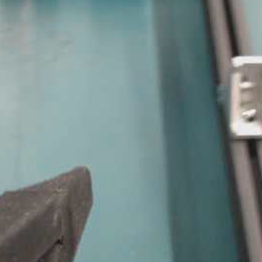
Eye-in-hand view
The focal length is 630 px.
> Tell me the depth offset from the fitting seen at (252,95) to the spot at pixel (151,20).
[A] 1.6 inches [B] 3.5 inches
B
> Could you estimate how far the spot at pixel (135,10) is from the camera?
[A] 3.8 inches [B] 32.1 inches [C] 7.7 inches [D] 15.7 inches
D
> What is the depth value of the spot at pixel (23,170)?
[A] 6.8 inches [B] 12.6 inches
B
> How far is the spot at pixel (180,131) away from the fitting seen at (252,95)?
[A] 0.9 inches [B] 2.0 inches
B
